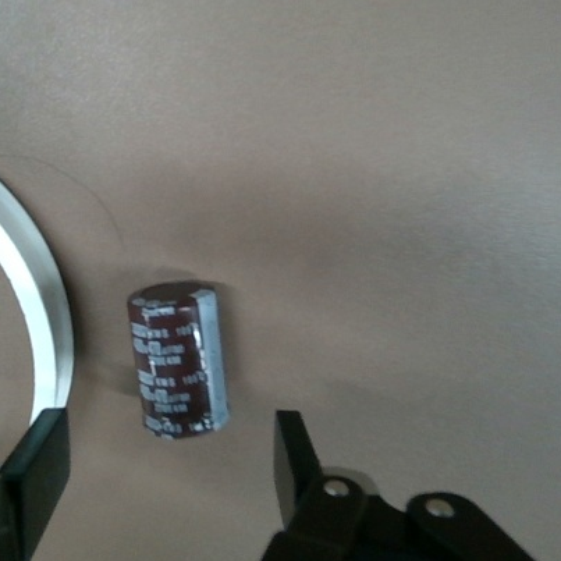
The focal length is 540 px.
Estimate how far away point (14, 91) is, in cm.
18.1
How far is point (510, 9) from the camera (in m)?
0.170
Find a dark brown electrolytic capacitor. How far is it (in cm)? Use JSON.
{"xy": [178, 359], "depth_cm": 17.0}
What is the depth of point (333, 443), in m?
0.203
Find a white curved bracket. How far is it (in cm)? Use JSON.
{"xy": [20, 259], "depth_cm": 16.9}
